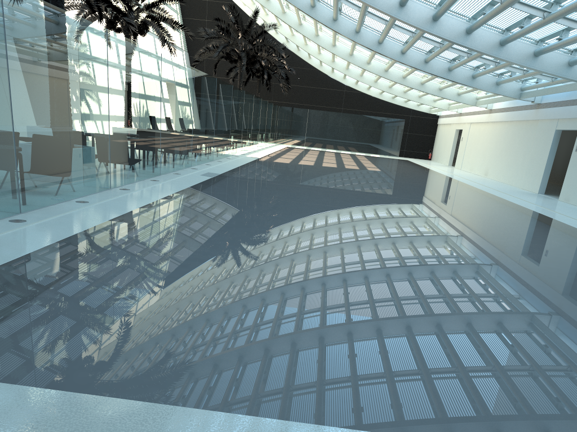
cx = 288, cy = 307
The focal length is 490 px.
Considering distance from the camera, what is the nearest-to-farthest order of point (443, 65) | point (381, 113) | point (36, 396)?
point (36, 396) < point (443, 65) < point (381, 113)

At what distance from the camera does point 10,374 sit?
111 inches

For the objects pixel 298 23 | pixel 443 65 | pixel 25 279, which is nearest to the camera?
pixel 25 279

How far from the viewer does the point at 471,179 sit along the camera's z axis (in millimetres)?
21796

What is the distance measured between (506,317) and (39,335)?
13.2ft

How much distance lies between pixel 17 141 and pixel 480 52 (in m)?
12.1

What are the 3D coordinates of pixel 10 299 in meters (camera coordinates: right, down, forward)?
(-2.19, -0.06, 3.87)

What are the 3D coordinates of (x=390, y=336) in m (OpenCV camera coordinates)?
(0.82, 0.23, 3.96)

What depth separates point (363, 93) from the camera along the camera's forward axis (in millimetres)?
36415

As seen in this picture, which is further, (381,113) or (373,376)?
(381,113)

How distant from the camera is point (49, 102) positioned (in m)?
6.82

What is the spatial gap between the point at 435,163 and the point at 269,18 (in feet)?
45.4

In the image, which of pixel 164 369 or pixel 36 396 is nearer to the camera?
pixel 36 396

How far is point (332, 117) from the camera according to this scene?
35933 mm

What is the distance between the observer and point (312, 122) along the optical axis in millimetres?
36176

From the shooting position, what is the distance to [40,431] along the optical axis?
235cm

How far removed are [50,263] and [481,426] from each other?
413 centimetres

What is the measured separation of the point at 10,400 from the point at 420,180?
60.2 ft

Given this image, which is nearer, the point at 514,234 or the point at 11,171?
the point at 11,171

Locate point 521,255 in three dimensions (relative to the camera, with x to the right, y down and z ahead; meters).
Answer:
(3.58, -0.80, 7.55)

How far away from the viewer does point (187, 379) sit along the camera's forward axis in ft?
9.80

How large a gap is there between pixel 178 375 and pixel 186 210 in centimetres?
567

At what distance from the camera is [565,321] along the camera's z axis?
4763mm
